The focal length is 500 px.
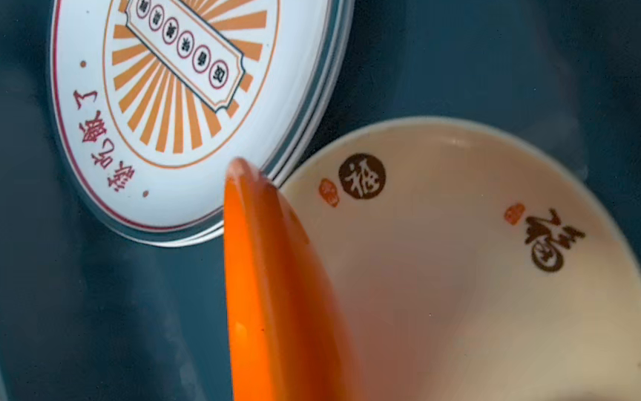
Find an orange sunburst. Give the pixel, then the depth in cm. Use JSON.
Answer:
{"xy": [190, 38], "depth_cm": 24.0}

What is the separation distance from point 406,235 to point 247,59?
97 millimetres

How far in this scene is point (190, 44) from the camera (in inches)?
9.43

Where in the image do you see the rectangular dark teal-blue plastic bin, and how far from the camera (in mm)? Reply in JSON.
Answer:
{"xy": [50, 378], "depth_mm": 214}

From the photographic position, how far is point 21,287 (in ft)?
0.744

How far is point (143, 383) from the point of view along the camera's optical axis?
0.777ft

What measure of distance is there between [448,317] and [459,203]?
1.48 inches

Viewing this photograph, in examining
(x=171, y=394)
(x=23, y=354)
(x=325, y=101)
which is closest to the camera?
(x=325, y=101)

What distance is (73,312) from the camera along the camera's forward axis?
23.6 cm

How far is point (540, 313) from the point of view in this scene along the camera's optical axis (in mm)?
151

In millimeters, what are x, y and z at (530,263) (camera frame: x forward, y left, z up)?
(154, -68, -19)

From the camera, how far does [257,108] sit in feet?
0.696

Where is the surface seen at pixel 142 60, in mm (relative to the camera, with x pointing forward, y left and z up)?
(259, 82, 59)

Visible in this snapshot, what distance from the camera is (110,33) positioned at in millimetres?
272

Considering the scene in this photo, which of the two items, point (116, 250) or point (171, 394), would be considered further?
point (116, 250)

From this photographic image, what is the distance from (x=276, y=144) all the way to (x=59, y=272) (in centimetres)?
12.1

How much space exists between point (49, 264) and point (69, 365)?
0.045 metres

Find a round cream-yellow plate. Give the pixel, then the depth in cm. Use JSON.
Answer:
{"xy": [490, 362], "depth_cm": 16.0}

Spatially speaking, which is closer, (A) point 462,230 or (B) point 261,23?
(A) point 462,230

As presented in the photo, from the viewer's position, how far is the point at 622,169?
5.67 inches
